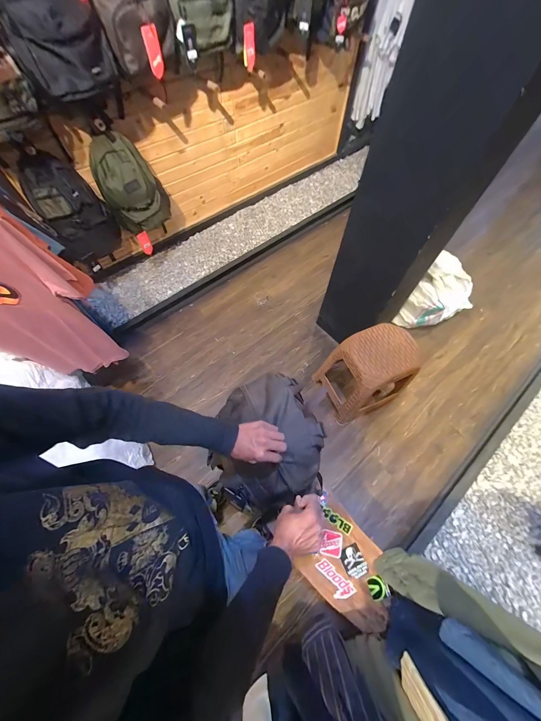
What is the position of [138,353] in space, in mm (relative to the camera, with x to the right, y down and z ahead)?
(-822, -43, 1658)

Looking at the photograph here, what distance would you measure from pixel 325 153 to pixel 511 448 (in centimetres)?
227.4

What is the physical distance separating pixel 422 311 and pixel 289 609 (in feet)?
5.33

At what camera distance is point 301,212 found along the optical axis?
204.9 cm

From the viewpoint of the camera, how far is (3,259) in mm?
691

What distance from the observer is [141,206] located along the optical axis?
136.5 cm

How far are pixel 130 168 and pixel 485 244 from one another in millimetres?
2407

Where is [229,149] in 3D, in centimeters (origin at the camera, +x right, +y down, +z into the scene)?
(-24.7, -128.8, 162.6)

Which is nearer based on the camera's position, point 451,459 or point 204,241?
point 451,459

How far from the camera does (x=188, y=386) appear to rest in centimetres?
154.7

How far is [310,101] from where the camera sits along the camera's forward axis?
5.440 ft

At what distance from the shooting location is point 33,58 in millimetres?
1011

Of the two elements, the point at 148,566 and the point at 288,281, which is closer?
the point at 148,566

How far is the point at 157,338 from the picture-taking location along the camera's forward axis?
1.69m

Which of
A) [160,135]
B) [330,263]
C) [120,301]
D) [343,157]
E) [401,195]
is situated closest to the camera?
[401,195]

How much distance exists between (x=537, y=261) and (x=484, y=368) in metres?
1.16

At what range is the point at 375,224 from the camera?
3.528 feet

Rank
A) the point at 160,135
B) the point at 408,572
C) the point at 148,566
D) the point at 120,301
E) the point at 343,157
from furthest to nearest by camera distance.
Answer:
the point at 343,157 > the point at 120,301 > the point at 160,135 > the point at 408,572 > the point at 148,566

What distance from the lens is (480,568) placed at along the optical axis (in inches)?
43.64

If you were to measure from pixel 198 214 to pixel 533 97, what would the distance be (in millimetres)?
1663

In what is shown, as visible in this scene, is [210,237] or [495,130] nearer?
[495,130]

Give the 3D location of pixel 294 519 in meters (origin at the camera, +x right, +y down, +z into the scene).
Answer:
(0.046, 0.298, 0.501)

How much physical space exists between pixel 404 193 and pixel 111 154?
1.26 m
